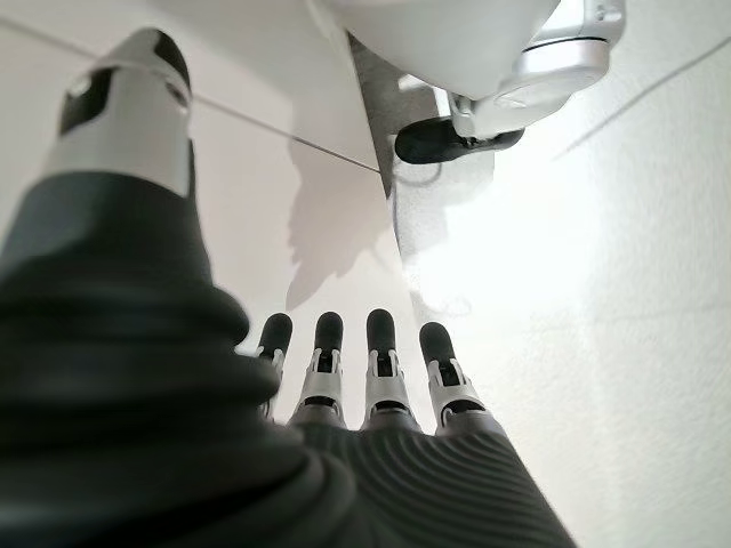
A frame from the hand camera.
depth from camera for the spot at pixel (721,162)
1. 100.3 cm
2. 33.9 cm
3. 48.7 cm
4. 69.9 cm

3

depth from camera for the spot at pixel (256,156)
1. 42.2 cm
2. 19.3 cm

2

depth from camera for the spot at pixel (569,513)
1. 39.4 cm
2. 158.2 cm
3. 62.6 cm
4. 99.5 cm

3

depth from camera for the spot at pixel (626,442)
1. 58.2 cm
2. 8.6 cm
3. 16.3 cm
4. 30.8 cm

1

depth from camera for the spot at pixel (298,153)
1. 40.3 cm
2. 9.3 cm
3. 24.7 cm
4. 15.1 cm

3

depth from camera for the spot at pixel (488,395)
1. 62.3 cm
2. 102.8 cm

1

